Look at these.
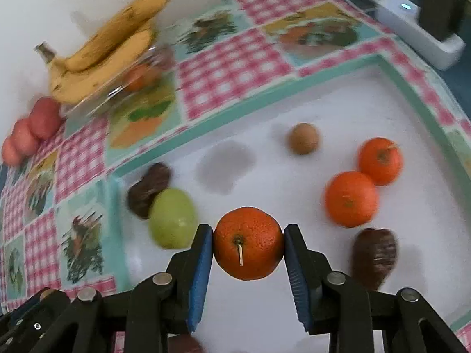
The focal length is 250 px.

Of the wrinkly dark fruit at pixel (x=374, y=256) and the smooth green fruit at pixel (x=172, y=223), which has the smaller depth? the wrinkly dark fruit
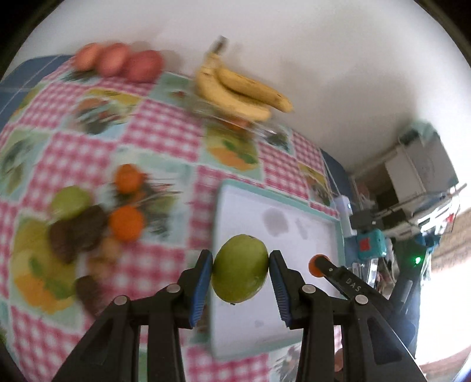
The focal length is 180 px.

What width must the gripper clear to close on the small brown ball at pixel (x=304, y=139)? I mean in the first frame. approximately 0.028 m
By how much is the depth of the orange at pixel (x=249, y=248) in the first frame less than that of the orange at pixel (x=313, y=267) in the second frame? 0.134 m
